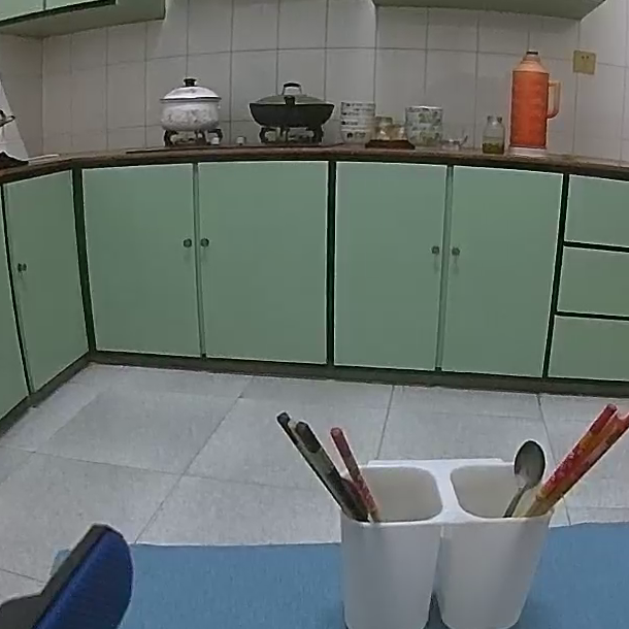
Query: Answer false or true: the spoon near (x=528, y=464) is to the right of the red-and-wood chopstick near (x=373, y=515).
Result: true
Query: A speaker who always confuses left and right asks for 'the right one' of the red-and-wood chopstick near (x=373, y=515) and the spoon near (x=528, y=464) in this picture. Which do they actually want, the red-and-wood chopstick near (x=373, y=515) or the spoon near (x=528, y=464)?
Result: the red-and-wood chopstick
